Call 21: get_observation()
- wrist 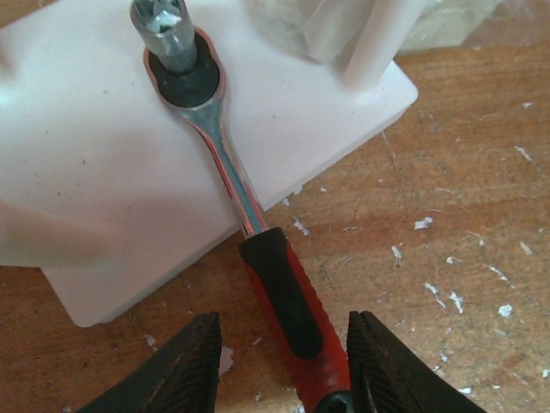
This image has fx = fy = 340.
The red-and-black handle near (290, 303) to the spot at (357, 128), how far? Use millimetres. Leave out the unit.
74

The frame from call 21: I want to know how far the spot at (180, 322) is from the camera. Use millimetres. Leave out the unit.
129

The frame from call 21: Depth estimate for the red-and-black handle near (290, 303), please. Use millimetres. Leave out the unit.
108

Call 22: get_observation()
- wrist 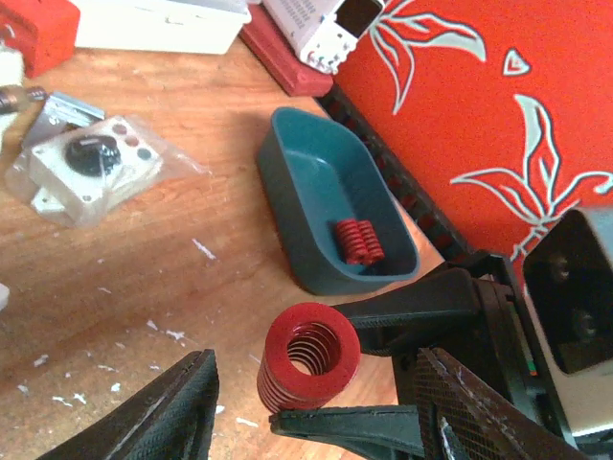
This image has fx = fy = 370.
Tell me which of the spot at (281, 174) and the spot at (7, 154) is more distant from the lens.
spot at (281, 174)

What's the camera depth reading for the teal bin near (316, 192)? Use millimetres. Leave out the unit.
514

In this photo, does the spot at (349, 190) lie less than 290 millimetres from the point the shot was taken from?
no

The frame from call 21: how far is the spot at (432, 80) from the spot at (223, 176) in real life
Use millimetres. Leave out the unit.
113

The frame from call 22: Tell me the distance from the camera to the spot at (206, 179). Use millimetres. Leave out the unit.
411

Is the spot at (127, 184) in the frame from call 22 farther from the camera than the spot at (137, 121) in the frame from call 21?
yes

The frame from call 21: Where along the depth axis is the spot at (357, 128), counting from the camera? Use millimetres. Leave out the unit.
135

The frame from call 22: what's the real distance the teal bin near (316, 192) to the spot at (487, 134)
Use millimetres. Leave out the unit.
318

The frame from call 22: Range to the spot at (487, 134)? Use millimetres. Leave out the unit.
613

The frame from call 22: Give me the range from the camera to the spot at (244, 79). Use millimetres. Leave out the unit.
570

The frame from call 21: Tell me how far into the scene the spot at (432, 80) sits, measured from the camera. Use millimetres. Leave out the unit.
160

